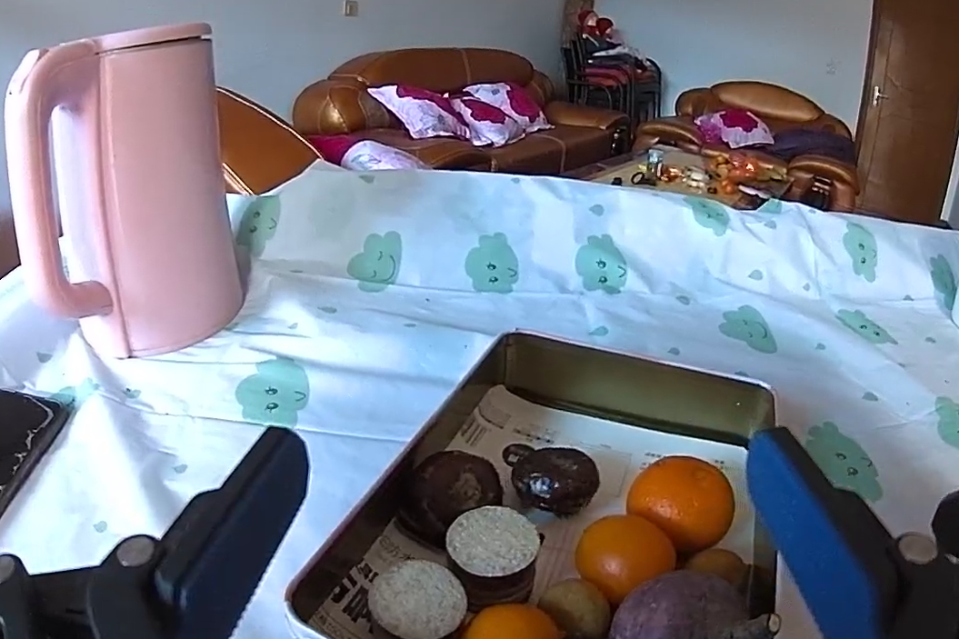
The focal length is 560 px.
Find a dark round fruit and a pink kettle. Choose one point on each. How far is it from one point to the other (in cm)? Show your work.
Dark round fruit: pixel (558, 482), depth: about 22.9 cm
Pink kettle: pixel (114, 116), depth: about 25.7 cm
Offset across the image: about 32.1 cm
Depth offset = 25.7 - 22.9 = 2.8 cm
Distance = sqrt(offset across the image^2 + depth offset^2) = sqrt(32.1^2 + 2.8^2) = 32.2 cm
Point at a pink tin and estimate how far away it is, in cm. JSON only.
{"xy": [584, 371], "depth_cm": 29.9}
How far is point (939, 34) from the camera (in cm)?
315.6
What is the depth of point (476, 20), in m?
3.579
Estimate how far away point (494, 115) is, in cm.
294.0
